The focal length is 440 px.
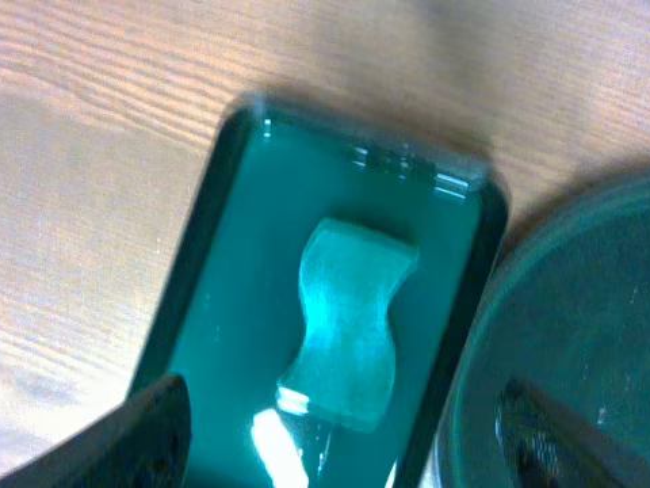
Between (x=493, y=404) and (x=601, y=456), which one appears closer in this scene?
(x=601, y=456)

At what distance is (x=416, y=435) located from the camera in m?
0.297

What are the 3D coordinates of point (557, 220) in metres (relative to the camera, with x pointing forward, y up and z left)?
(0.291, 0.016, -0.158)

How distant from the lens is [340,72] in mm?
318

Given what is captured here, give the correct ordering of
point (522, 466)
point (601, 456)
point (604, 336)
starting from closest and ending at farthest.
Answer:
point (601, 456) < point (522, 466) < point (604, 336)

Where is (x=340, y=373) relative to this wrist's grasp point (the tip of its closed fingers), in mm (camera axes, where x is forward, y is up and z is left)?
(185, -48, -7)

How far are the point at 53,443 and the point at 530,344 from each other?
13.51 inches

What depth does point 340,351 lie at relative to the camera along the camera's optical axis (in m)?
0.281

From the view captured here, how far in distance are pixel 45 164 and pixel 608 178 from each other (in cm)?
40.8

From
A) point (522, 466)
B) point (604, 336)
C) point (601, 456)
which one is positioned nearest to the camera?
point (601, 456)

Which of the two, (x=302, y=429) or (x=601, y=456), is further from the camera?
(x=302, y=429)

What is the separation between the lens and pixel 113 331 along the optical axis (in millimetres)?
322

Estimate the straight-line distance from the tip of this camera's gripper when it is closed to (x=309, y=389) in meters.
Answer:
0.194

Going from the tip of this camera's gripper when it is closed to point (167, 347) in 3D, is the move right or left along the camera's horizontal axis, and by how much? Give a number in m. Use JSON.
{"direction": "left", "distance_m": 0.111}

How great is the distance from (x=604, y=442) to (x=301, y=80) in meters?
0.302

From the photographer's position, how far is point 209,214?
12.14 inches

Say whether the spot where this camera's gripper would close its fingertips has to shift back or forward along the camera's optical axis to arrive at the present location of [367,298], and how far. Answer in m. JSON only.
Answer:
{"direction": "forward", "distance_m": 0.186}

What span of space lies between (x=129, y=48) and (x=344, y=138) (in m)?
0.175

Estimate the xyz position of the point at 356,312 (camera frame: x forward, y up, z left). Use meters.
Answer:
(0.282, -0.044, -0.021)

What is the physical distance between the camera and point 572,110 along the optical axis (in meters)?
0.305

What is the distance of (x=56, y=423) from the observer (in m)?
0.321

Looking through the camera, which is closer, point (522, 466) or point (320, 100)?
point (522, 466)

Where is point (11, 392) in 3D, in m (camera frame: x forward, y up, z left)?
(0.324, -0.107, 0.226)

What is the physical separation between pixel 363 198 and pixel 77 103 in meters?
0.223

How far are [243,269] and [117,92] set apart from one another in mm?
161

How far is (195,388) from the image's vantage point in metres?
0.311

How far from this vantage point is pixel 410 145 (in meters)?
0.295
